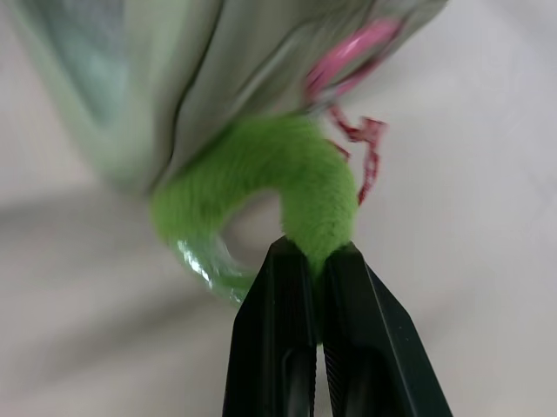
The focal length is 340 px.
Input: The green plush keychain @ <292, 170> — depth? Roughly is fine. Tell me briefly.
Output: That's 8 centimetres.
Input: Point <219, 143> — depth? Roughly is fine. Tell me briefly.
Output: That's 8 centimetres.
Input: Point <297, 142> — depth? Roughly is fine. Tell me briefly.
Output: That's 8 centimetres.
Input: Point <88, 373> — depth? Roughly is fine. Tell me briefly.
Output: That's 10 centimetres.
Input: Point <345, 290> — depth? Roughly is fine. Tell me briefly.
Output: That's 7 centimetres.
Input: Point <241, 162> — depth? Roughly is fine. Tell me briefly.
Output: That's 8 centimetres.
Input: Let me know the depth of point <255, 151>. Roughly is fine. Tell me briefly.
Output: Depth: 8 centimetres.
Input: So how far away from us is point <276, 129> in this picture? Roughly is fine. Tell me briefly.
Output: 8 centimetres from the camera.
